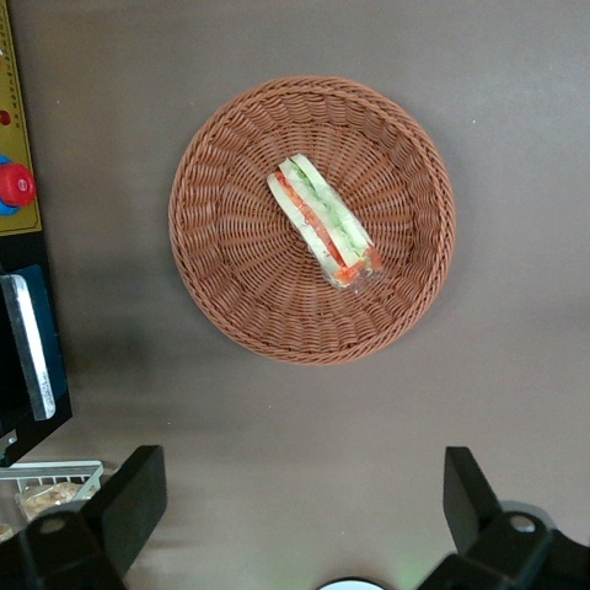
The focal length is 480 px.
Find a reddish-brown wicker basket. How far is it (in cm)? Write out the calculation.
Position in the image: (230, 296)
Edge pixels: (312, 78), (312, 364)
Span in pixels = 364 - 78 = 286 px
Physical span: about 29.1 cm
Depth = focal length * physical span / span in pixels = 480 * 29.1 / 286 = 48.8 cm
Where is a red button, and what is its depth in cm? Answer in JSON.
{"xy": [15, 186], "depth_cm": 46.3}
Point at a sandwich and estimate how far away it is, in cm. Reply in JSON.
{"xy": [325, 220], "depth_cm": 44.3}
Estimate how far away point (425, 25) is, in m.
0.481
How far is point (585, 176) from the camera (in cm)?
51.4
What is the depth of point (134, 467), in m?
0.131
